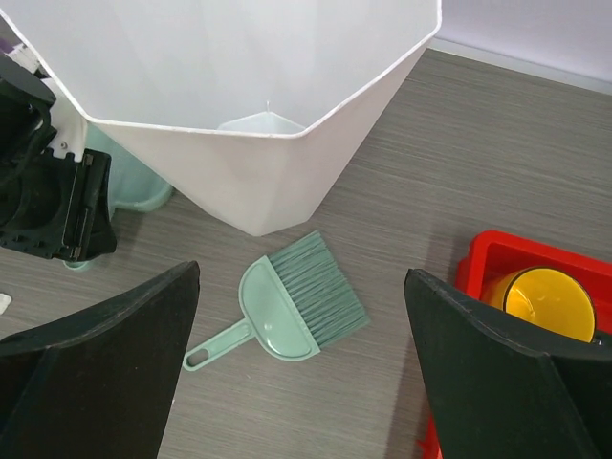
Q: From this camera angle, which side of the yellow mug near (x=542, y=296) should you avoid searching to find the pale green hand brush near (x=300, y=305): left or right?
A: Right.
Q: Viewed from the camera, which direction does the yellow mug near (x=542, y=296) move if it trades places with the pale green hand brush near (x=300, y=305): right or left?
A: Left.
